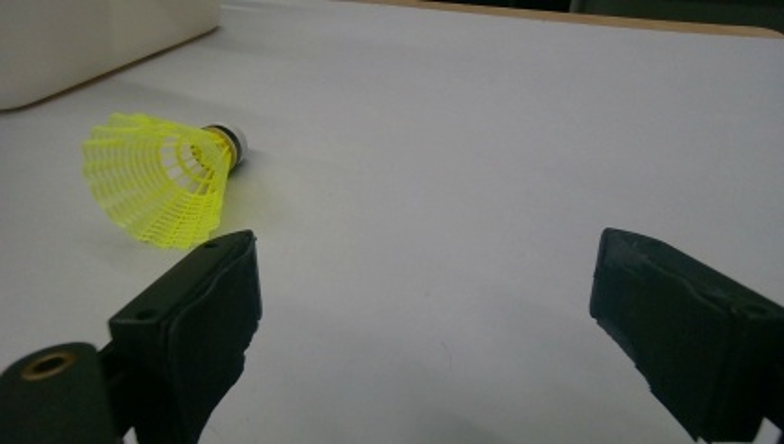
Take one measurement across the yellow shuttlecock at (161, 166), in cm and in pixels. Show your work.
True span: about 6.0 cm
Opposite edges: (152, 244), (167, 121)
Span in the image = sqrt((167 - 152)^2 + (244 - 121)^2) = 124 px
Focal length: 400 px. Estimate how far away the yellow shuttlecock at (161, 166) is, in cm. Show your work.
Depth = focal length * true span / span in the image = 400 * 6.0 / 124 = 19.4 cm
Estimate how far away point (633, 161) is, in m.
0.219
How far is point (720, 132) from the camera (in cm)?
23.5
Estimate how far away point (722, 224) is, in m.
0.180
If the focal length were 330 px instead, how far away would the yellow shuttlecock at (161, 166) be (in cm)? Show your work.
Depth = focal length * true span / span in the image = 330 * 6.0 / 124 = 16.0 cm
